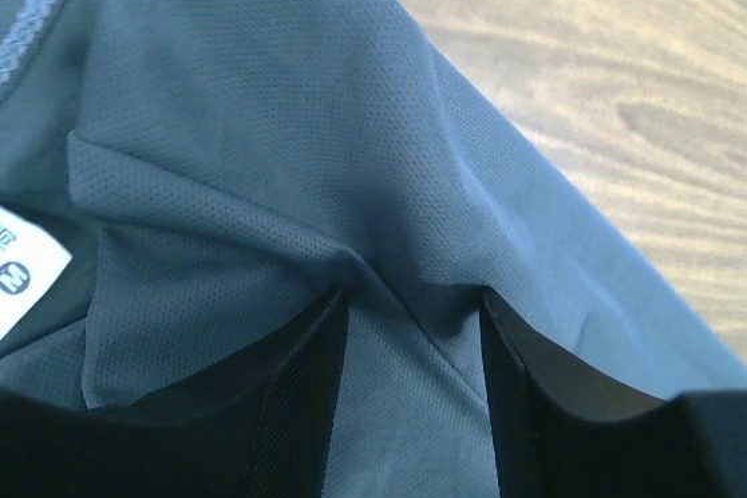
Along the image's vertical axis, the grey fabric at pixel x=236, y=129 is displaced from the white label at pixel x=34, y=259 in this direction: up.
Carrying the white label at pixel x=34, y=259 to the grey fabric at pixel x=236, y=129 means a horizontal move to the right in the frame.
